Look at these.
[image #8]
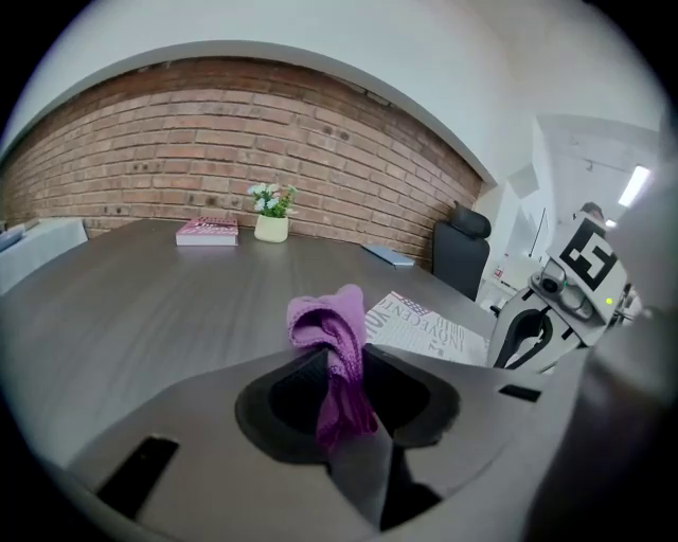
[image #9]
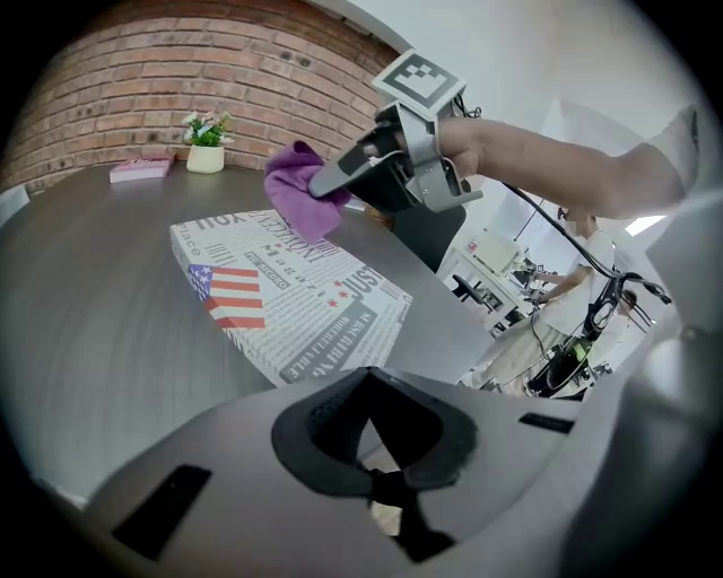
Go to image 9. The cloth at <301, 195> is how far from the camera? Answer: about 0.172 m
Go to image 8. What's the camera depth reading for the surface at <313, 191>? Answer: about 0.598 m
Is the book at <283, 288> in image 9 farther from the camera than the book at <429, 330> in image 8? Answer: nope
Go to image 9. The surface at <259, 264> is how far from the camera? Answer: about 0.145 m
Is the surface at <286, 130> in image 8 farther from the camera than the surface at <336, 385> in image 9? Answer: yep
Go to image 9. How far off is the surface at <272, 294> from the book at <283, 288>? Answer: about 0.013 m
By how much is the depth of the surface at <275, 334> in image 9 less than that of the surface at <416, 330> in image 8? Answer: 0.084 m
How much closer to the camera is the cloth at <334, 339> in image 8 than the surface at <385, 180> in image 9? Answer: 0.085 m
